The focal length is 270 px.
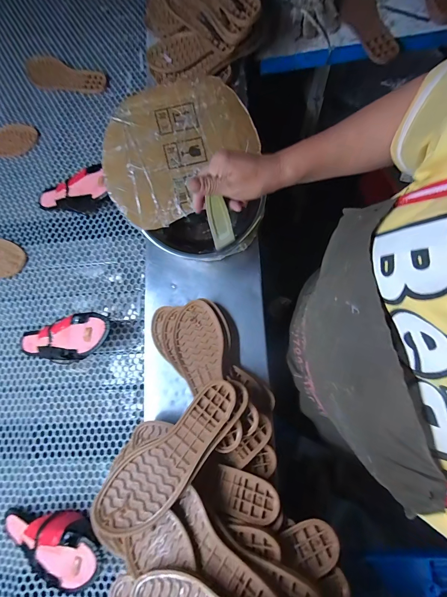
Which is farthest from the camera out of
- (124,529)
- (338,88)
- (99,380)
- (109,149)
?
(338,88)

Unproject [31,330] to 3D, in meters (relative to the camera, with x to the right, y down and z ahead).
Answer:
(-0.418, 0.068, 0.582)

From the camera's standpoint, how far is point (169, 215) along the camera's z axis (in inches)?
17.82

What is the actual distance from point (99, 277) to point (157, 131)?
0.321 metres

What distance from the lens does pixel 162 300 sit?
54.2cm

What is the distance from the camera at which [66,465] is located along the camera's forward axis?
0.521 m

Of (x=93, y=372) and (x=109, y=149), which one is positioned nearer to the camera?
(x=109, y=149)

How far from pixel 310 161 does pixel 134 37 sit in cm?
72.7

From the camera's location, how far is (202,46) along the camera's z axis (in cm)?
58.8

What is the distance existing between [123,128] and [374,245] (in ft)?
1.427

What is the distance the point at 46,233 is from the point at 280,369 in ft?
3.540

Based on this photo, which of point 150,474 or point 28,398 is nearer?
point 150,474

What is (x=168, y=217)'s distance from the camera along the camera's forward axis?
0.454m

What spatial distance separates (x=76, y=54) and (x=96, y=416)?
2.979ft

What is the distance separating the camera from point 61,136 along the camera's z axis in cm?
66.6

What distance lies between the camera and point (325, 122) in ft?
3.593

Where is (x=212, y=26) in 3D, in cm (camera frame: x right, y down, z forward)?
(-2.4, -57.2, 56.4)

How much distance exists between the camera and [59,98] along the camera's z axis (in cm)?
68.2

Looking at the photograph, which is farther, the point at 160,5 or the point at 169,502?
the point at 160,5

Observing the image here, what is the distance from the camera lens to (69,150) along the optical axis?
2.166ft

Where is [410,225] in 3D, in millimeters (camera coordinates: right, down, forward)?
(125, -48, 178)

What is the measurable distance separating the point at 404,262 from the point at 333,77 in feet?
3.275

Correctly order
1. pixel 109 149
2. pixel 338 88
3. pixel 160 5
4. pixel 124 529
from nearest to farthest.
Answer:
pixel 124 529
pixel 109 149
pixel 160 5
pixel 338 88
